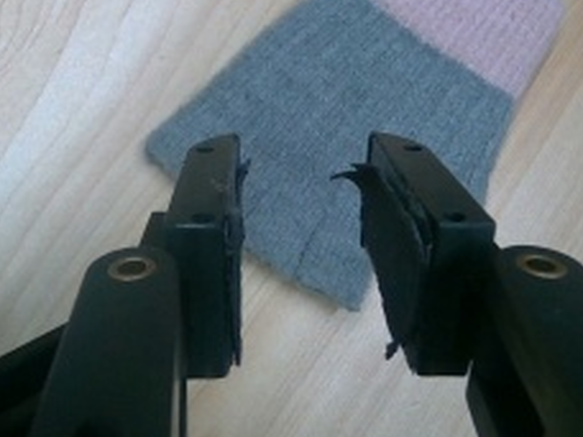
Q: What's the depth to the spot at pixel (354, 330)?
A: 19.5 centimetres.
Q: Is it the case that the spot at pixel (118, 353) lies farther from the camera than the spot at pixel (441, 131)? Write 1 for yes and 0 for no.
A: 0
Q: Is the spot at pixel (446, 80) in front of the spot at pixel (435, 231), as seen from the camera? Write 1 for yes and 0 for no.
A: 0
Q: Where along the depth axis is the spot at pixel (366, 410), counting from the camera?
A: 19.0 centimetres.
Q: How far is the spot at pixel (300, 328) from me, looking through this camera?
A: 19.1 centimetres.
